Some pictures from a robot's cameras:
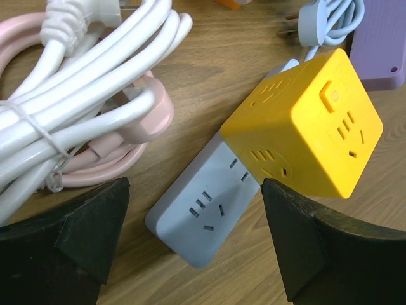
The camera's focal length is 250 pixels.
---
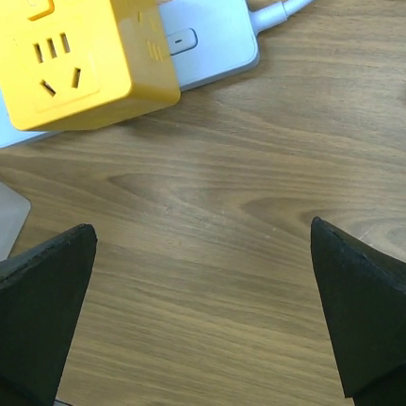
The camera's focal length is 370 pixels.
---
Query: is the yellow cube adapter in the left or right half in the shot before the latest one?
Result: right
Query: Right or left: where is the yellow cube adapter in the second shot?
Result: left
